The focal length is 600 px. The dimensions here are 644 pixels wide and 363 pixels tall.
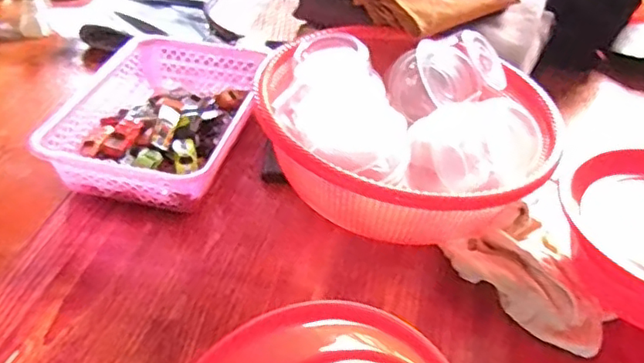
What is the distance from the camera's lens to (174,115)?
0.760m

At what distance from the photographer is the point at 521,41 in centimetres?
84.0

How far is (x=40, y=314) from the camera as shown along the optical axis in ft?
1.911

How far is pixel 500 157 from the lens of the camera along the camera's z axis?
0.655 m

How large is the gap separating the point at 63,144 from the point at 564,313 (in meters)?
0.587

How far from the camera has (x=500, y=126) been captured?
664 millimetres

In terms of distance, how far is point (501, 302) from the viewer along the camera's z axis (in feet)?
2.001

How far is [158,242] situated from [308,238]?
0.166m

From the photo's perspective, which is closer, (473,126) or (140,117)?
(473,126)

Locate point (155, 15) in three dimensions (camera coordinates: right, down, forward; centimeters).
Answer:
(-29.2, -29.2, 105.6)

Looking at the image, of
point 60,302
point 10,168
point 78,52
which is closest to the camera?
point 60,302

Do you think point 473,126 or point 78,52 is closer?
point 473,126

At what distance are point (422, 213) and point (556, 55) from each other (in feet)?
1.677

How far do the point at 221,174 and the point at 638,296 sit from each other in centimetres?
48.6

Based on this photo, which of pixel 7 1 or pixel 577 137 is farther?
pixel 7 1

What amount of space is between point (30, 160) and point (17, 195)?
0.226ft

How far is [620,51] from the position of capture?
101.9 cm

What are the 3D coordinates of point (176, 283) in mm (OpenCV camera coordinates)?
(-151, 105, 624)

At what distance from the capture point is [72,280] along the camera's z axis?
24.38 inches

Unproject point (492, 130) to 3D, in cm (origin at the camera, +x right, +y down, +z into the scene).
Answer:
(18.7, -5.7, 66.2)

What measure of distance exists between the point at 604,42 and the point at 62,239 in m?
0.883

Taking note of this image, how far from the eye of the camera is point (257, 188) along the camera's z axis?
744mm

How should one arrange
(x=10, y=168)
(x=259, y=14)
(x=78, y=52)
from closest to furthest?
(x=10, y=168) → (x=78, y=52) → (x=259, y=14)
